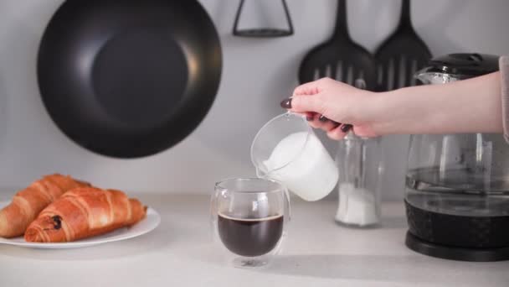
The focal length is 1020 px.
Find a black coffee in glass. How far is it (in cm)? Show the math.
Location: (250, 234)
Opposite edges: (218, 232), (281, 234)
Size in pixels = sqrt((281 - 218)**2 + (234 - 232)**2) = 63 px
True size ~ 7.1 cm
Distance from the camera = focal length * true size / size in pixels = 1020 * 7.1 / 63 = 115.0 cm
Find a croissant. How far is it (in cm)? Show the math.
Location: (84, 216)
Opposite edges: (27, 228), (141, 203)
Size in pixels = sqrt((141 - 27)**2 + (228 - 203)**2) = 117 px
True size ~ 14.0 cm
Distance from the camera = focal length * true size / size in pixels = 1020 * 14.0 / 117 = 122.1 cm
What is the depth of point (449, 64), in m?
1.214
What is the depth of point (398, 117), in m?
1.123
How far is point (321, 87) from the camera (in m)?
1.181
